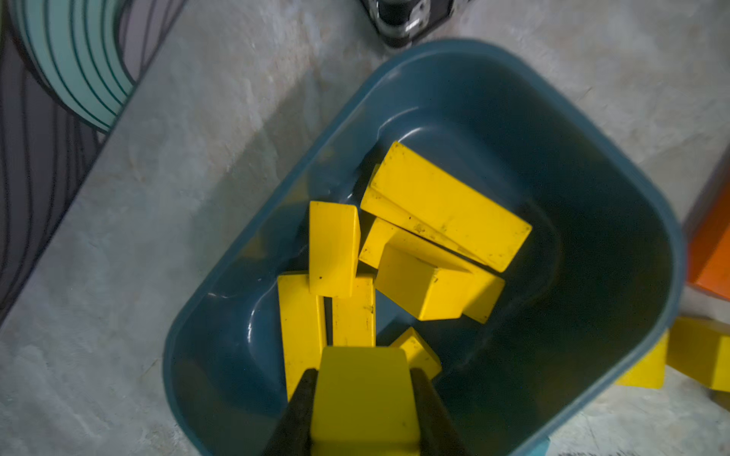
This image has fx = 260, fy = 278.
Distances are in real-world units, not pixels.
spatial distance point <357, 164> to point <599, 407> ... 0.227 meters.
farther target (point <329, 287>, point <200, 62>) ... Point <200, 62>.
which farther point <557, 334> or point <599, 407> ... Point <599, 407>.
point <591, 418> camera range ... 0.176 meters.
point <204, 102> z distance from camera ... 0.201 meters.
point <357, 164> depth value ... 0.170 meters.
Distance (point <204, 102>, point <557, 334>) ... 0.280 meters.
